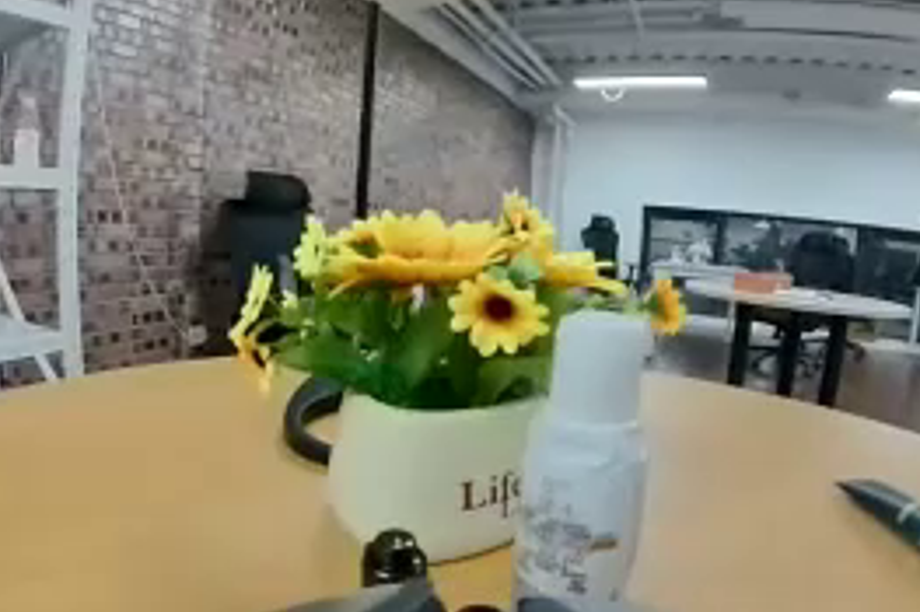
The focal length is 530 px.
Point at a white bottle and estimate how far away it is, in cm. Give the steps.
Position in the image: (585, 466)
Edge pixels: (527, 449), (645, 460)
Span in pixels = √((645 - 527)² + (460 - 449)²) = 119 px
Real span ≈ 3.5 cm
Distance from the camera = focal length · real span / span in pixels = 530 · 3.5 / 119 = 15.6 cm
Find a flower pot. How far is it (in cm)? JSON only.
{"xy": [428, 473], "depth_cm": 24.3}
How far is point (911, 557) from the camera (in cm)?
24.3
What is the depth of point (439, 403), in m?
0.256
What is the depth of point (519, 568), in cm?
16.3
